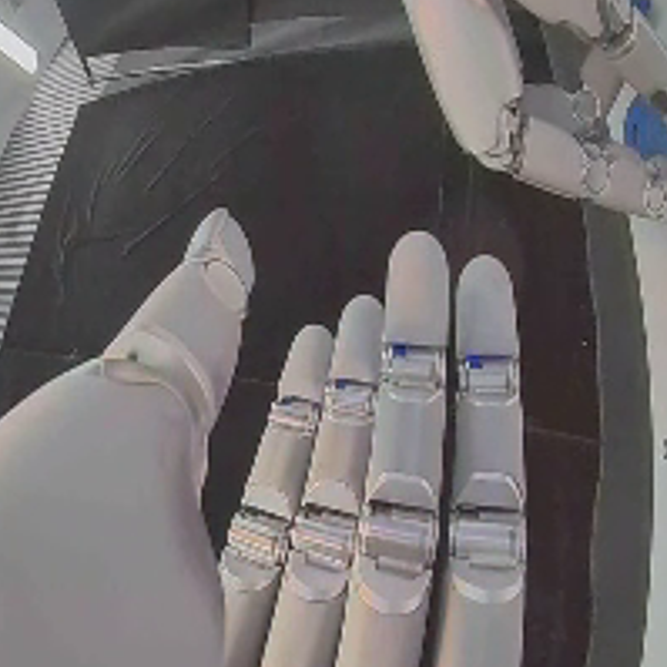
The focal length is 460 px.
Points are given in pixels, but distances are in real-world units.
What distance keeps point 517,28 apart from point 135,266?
1049 mm

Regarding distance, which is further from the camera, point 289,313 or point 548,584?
point 289,313

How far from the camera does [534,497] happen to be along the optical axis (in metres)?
0.692

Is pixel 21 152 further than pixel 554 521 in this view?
Yes

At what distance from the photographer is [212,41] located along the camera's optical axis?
1223 mm

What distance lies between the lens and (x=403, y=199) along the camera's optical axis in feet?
2.985

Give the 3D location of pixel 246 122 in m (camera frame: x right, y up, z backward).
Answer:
(-0.193, 0.422, -1.094)

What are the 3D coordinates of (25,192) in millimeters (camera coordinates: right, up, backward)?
(-975, 420, -1251)

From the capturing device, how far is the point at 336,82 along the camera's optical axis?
1091 mm

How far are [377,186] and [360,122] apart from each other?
163 millimetres

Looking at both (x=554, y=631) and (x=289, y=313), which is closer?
(x=554, y=631)

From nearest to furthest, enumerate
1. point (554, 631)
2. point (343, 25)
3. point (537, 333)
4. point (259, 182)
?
point (554, 631) → point (537, 333) → point (259, 182) → point (343, 25)

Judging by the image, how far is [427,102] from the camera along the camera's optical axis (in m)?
1.009

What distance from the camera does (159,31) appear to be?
3.926 feet

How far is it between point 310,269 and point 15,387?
742 millimetres

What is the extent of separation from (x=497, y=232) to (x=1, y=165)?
5.382 feet

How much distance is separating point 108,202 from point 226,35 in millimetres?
518

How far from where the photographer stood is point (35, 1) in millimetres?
1889

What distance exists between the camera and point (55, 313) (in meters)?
0.979

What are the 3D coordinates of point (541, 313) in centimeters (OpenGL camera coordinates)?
(36.0, 3.6, -78.3)

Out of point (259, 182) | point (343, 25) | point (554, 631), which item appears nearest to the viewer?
point (554, 631)

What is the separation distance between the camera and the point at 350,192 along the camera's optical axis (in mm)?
939

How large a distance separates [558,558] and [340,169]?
27.59 inches
